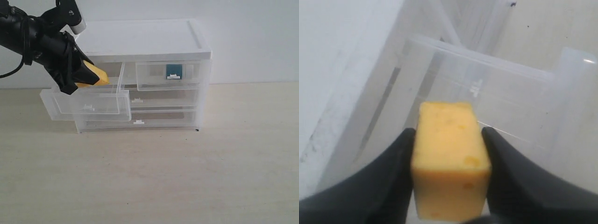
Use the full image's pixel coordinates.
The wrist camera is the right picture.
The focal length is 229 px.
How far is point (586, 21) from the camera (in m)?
0.346
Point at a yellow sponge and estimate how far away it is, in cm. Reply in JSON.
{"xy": [449, 158], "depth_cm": 9.2}
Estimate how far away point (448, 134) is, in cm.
10.4
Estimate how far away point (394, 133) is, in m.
0.195
